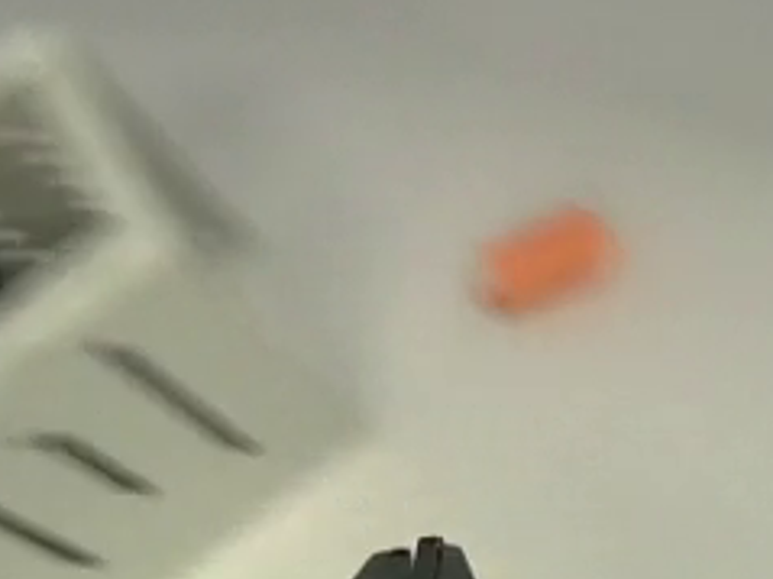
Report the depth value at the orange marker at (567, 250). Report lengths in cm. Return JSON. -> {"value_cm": 40.7}
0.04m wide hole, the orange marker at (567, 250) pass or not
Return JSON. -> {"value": true}
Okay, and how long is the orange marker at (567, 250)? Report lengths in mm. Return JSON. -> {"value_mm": 45}
